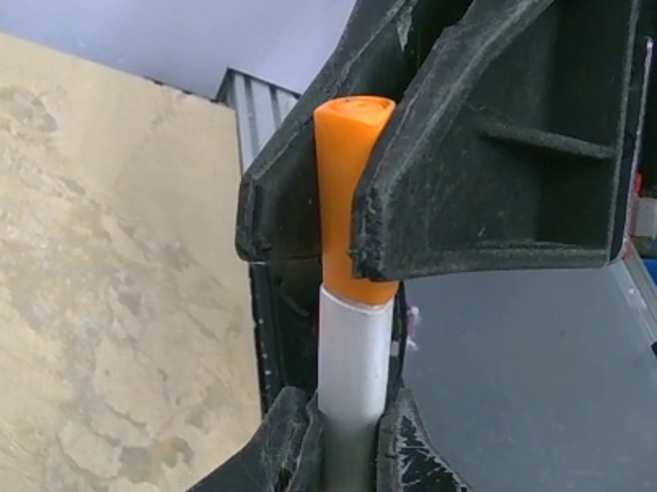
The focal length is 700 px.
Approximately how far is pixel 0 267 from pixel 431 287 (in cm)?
37.7

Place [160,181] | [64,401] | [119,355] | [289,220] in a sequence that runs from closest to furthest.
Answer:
[289,220] → [64,401] → [119,355] → [160,181]

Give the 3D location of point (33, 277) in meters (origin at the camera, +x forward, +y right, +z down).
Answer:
(0.496, -0.200, 0.022)

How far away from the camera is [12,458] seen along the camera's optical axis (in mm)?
407

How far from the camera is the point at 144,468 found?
0.438 m

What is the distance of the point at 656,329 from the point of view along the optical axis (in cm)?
83.0

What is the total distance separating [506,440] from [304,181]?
545mm

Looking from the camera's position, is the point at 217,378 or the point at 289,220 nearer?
the point at 289,220

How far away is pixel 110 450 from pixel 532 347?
43.1 cm

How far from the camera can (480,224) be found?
4.35 inches

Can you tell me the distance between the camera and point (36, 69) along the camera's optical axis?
643 mm

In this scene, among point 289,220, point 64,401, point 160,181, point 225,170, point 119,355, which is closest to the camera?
point 289,220

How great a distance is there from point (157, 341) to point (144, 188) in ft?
0.511

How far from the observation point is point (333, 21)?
74.8cm

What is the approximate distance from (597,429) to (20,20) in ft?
2.234

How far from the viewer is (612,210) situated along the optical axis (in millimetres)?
132

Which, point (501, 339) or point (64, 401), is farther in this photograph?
point (501, 339)

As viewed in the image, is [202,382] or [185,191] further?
[185,191]

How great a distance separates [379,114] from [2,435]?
1.279ft

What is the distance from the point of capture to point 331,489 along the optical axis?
0.112 m

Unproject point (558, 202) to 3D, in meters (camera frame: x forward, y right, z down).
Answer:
(0.131, 0.044, -0.008)

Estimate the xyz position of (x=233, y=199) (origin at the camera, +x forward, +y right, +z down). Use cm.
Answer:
(65.0, -8.4, -4.1)

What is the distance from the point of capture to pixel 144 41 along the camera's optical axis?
2.414 feet
